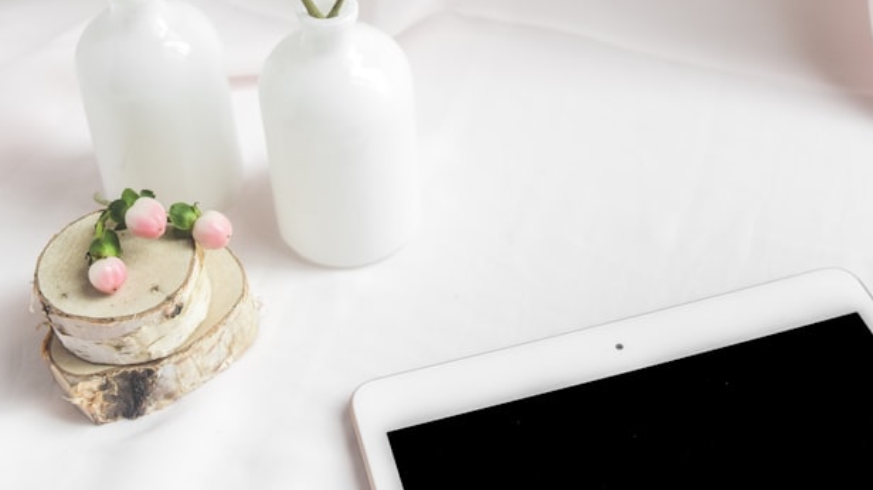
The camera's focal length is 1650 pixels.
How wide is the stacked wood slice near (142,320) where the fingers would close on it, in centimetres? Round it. Approx. 7 centimetres
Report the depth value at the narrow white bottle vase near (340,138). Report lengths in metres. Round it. Approx. 0.59 metres
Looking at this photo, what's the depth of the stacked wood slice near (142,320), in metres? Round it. Approx. 0.55 metres
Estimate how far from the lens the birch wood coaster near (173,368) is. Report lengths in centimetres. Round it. Approx. 57 centimetres
